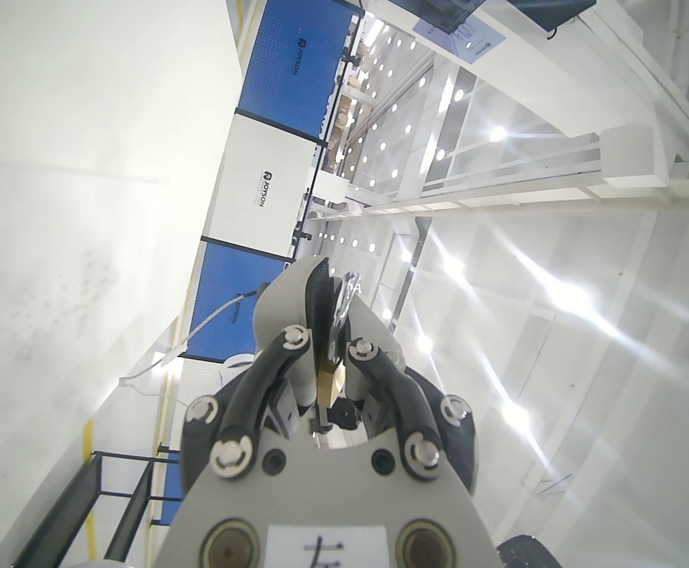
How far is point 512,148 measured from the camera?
212.20 inches

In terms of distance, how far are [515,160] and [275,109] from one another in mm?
5257

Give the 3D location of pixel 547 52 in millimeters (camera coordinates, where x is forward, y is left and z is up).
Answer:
(2416, -2238, 2442)

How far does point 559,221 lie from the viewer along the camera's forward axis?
16.995 ft

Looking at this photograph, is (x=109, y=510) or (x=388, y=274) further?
(x=388, y=274)

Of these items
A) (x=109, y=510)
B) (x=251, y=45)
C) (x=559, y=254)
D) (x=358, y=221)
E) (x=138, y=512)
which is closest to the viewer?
(x=138, y=512)

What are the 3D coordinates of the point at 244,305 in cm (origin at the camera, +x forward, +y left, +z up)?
(332.9, 117.5, -26.8)

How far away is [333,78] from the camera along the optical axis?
9.431 feet

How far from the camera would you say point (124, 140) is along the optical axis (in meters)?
0.229

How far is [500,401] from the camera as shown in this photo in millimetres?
5736

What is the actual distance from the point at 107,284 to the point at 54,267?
3.62 inches

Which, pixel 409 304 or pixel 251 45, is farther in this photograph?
pixel 409 304

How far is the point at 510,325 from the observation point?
569.4 centimetres

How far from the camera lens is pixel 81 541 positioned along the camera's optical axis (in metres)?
1.648

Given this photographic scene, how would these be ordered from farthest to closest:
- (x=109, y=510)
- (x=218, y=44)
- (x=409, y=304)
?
(x=409, y=304)
(x=109, y=510)
(x=218, y=44)

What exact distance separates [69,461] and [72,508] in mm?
303

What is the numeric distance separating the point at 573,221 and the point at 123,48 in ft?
23.283

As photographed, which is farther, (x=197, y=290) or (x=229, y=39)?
(x=197, y=290)

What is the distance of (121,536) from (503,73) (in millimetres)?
5530

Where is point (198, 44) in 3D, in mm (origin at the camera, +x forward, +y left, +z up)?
(305, 173, 306)

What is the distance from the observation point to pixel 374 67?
7650 millimetres

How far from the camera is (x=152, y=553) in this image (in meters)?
4.222

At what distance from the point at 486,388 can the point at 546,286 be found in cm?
267.2
